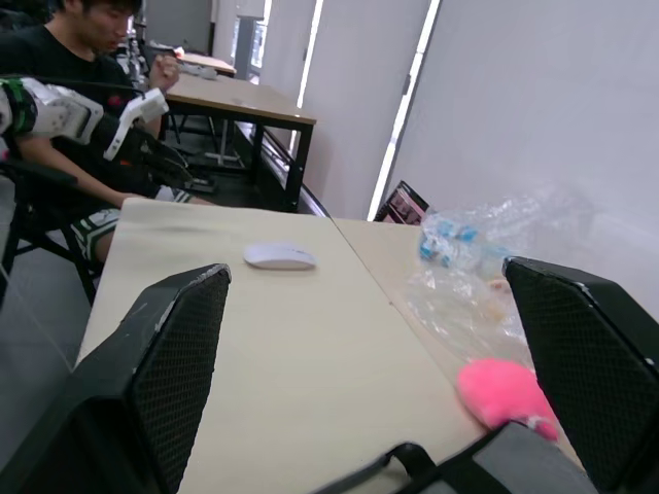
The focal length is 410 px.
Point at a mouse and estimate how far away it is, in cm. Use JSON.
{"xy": [280, 256], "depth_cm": 61.1}
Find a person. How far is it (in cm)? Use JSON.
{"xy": [83, 62], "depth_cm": 101.4}
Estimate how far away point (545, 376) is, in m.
0.09
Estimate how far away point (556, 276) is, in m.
0.08
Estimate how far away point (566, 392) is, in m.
0.08
